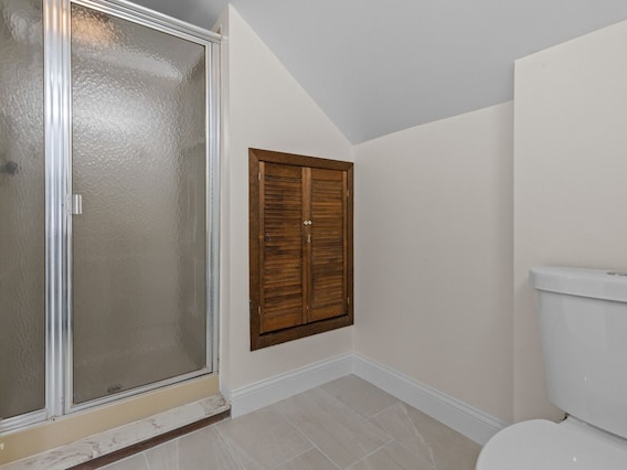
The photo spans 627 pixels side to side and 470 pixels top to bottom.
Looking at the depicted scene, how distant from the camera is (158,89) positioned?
1.54 meters

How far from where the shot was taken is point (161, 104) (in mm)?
1548

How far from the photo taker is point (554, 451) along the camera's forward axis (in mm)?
801

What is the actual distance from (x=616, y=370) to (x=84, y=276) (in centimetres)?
189

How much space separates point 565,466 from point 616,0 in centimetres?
129

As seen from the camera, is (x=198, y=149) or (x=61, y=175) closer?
(x=61, y=175)

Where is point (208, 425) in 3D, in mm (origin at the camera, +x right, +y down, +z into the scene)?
(-517, 934, 1569)

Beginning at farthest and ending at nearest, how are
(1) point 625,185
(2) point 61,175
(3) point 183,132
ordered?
1. (3) point 183,132
2. (2) point 61,175
3. (1) point 625,185

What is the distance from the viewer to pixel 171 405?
1582 mm

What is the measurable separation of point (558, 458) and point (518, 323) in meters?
0.56

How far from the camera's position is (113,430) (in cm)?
143

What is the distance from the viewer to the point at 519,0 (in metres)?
1.06

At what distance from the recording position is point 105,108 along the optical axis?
1413 millimetres

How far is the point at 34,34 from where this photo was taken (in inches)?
50.4

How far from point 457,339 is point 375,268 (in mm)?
606

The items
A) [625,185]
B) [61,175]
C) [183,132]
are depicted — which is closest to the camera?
[625,185]

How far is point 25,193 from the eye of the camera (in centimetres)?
128

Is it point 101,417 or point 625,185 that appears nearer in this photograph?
point 625,185

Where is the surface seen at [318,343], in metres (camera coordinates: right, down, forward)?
(0.03, 0.68, 1.99)

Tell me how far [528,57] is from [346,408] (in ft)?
5.89

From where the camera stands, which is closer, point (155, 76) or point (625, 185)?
point (625, 185)

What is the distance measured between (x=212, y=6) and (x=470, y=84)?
4.53ft

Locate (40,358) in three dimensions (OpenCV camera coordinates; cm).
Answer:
(-112, 50, 131)
